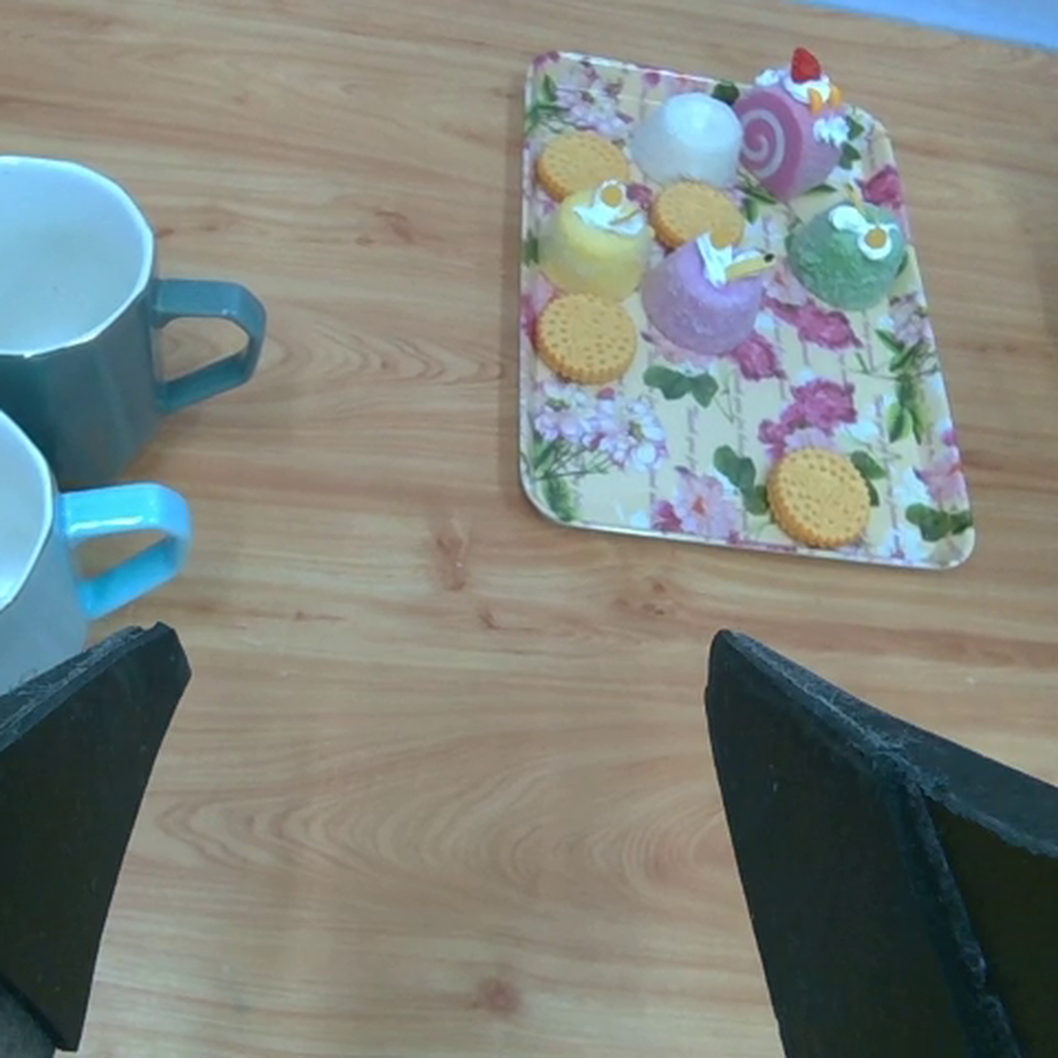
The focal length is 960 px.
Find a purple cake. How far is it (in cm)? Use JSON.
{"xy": [706, 285], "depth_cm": 44.5}
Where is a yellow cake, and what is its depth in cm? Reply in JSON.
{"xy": [596, 241], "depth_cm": 45.1}
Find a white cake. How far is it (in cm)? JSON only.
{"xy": [686, 142], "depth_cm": 49.4}
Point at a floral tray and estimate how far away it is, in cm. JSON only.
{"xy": [653, 450], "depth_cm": 43.8}
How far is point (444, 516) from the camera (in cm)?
41.1
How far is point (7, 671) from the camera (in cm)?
28.8
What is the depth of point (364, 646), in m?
0.381
